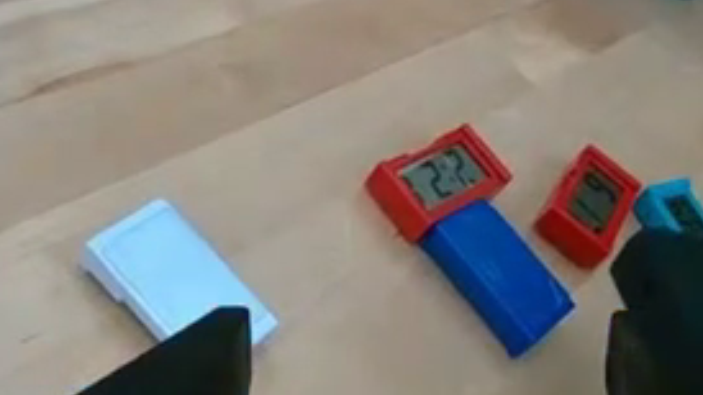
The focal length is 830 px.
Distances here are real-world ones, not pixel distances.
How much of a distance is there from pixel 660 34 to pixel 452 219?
0.294 metres

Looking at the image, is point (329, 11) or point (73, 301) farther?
point (329, 11)

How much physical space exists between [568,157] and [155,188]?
225 mm

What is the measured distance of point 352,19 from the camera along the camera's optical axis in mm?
430

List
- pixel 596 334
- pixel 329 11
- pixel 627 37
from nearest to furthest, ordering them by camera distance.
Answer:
1. pixel 596 334
2. pixel 329 11
3. pixel 627 37

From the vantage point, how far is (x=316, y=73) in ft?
1.295

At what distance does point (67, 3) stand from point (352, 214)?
0.151 meters

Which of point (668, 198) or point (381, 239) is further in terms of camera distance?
point (668, 198)

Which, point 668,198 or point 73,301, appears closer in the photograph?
point 73,301

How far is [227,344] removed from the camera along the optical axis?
0.302ft

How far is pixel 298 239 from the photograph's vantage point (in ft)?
1.098

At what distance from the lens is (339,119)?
0.384 m

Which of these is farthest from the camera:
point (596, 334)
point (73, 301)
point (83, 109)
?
point (596, 334)

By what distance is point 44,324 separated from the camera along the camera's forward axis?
271 millimetres

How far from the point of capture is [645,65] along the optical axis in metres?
0.530

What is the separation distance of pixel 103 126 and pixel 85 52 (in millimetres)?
39

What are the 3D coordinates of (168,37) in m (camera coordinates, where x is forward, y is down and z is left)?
(0.368, -0.071, 0.081)

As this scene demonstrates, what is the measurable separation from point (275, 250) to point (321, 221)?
2.8 centimetres

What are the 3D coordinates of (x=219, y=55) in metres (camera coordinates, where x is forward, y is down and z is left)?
(0.374, -0.064, 0.059)

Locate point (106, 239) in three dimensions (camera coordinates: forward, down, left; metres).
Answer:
(0.281, 0.014, 0.083)

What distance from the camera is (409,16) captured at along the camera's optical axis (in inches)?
17.80

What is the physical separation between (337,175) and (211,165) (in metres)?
0.057

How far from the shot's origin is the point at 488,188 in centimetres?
37.6
